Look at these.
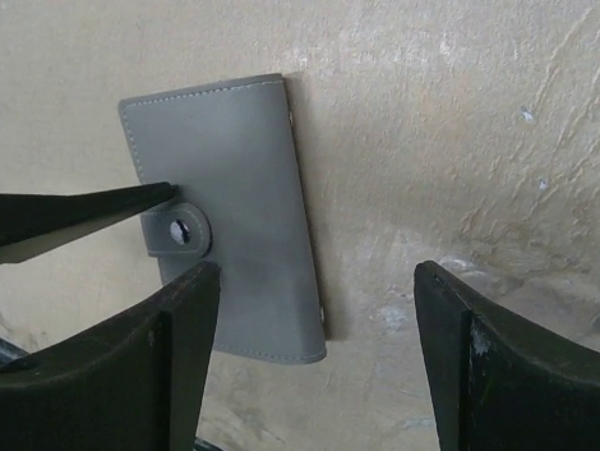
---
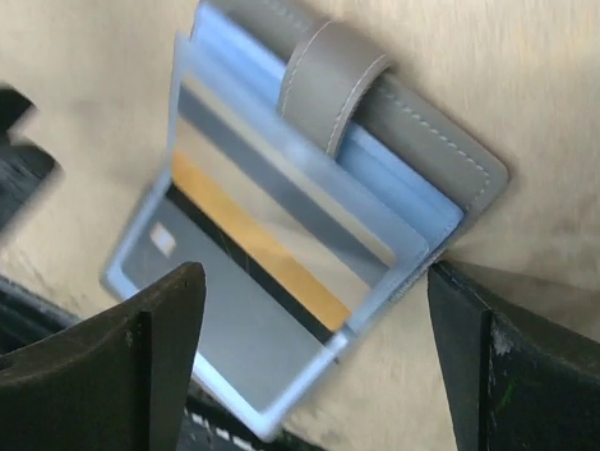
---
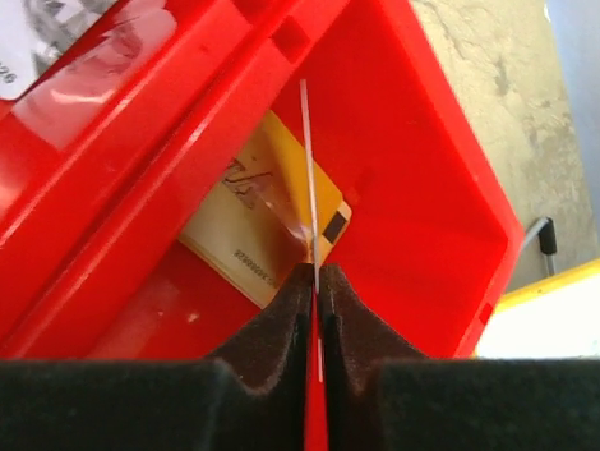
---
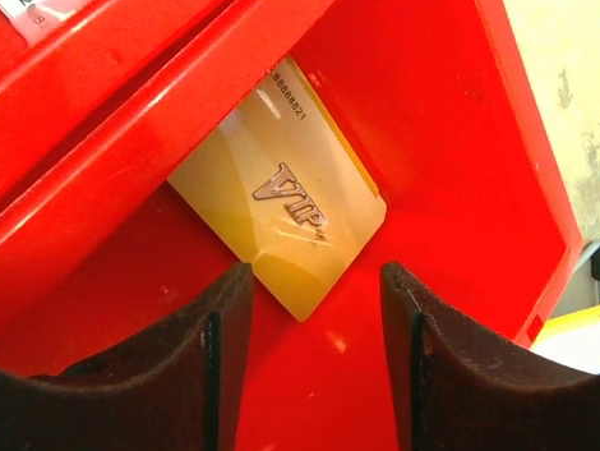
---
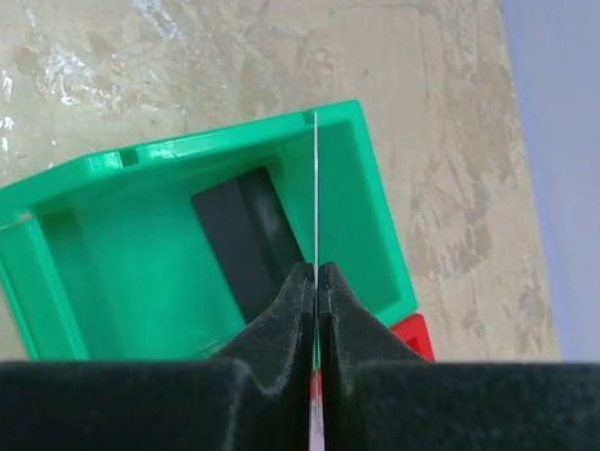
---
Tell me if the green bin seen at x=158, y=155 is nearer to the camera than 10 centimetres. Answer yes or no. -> No
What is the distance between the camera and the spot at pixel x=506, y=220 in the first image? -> Estimated at 14.6 centimetres.
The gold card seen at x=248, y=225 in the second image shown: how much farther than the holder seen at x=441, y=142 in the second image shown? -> 4.6 centimetres.
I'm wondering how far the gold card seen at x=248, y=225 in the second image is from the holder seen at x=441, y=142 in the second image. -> It comes to 7.3 centimetres.
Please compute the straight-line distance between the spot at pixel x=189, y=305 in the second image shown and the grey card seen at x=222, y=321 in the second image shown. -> The distance is about 6.7 centimetres.
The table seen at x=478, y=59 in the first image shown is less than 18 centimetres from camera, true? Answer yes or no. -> Yes
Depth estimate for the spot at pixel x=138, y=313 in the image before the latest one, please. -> Roughly 14.8 centimetres from the viewpoint.
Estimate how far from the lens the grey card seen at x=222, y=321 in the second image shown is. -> 19.9 centimetres, roughly.
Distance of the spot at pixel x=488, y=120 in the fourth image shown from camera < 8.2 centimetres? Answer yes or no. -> No
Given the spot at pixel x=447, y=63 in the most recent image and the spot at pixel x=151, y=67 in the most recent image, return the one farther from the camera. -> The spot at pixel x=447, y=63 in the most recent image, I'd say.
